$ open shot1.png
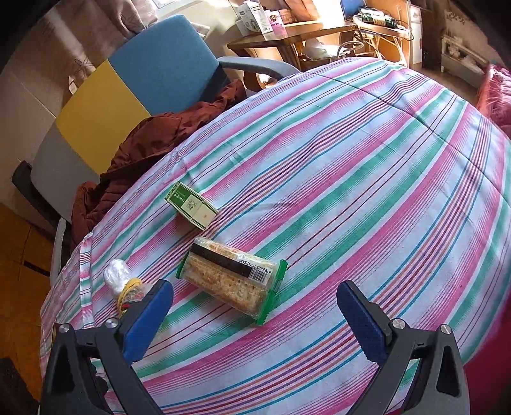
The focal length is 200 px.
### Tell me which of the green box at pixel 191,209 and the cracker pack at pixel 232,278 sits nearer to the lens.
Looks like the cracker pack.

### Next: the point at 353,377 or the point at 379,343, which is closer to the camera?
The point at 379,343, I think.

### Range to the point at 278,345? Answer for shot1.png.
146 mm from the camera.

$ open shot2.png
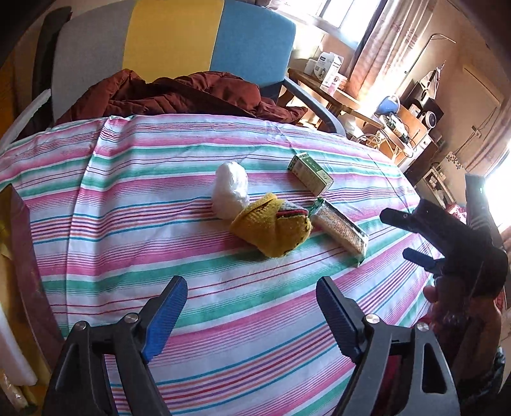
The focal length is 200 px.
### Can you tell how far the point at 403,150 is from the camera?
1256 mm.

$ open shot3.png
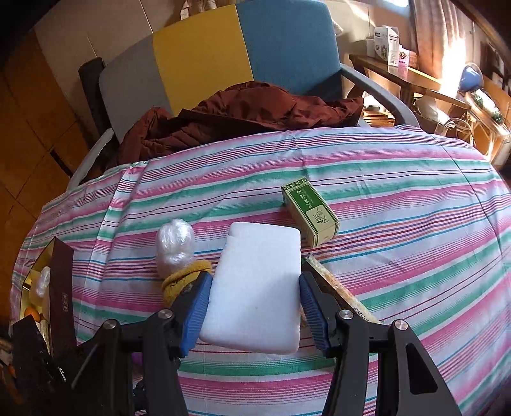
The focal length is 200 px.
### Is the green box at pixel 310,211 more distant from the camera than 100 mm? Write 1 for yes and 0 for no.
1

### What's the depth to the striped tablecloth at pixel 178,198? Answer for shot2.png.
About 218 mm.

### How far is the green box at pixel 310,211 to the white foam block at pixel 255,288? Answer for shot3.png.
My estimate is 105 mm.

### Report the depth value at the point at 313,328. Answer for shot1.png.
It's 143 mm away.

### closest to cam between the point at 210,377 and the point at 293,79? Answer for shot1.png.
I'd say the point at 210,377.

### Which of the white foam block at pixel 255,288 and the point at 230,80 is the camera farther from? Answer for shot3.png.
The point at 230,80 is the farther one.

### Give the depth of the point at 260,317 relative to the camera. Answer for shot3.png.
It's roughly 101 mm from the lens.

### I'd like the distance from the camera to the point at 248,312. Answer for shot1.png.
It's roughly 155 mm from the lens.

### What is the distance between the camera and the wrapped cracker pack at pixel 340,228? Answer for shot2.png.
Estimated at 253 mm.

